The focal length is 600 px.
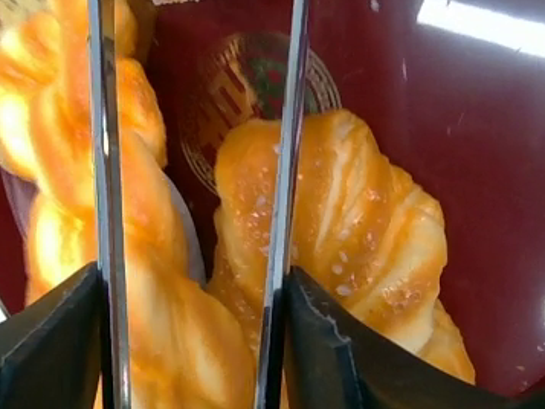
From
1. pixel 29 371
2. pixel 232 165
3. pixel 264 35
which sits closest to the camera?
pixel 29 371

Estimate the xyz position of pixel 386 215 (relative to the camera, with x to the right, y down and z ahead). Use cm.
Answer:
(3.6, 0.4, 19.3)

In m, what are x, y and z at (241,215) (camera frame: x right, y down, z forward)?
(-0.011, 0.004, 0.204)

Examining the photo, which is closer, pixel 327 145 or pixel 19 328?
pixel 19 328

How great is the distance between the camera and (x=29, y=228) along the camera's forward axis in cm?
20.5

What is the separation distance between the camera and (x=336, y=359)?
3.52 inches

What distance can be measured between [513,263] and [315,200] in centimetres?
7.7

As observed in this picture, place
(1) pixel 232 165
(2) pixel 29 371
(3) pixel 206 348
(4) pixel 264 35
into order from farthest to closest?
(4) pixel 264 35 > (1) pixel 232 165 > (3) pixel 206 348 > (2) pixel 29 371

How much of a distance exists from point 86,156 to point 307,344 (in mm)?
120

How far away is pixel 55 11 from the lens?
0.20 m

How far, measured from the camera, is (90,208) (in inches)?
7.71

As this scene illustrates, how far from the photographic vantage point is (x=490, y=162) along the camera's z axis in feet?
0.70

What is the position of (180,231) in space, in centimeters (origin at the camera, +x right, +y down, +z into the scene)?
(-3.1, 0.9, 20.1)

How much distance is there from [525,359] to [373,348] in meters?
0.15

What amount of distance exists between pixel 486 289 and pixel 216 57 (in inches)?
5.35

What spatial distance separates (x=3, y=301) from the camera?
275mm

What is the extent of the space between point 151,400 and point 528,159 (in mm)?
148

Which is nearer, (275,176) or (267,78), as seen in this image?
(275,176)

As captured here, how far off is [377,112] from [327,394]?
152 millimetres

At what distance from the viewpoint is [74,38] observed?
0.20 meters

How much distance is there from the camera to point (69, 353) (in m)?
0.11

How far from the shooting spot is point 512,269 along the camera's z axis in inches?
8.54

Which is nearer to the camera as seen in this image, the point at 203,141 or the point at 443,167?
the point at 443,167
